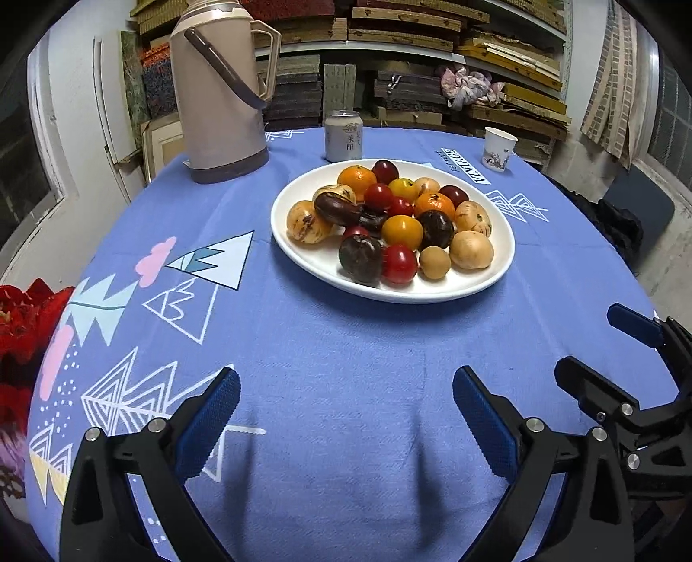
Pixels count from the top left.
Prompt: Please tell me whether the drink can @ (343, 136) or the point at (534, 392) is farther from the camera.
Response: It would be the drink can @ (343, 136).

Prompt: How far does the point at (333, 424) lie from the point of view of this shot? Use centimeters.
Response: It's about 15.7 centimeters away.

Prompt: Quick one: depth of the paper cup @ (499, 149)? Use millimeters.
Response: Around 412 millimeters.

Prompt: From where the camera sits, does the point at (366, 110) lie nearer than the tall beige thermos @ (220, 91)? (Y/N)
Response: N

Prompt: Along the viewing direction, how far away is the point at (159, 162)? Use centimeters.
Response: Maybe 106.9 centimeters.

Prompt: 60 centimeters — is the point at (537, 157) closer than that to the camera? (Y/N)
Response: N

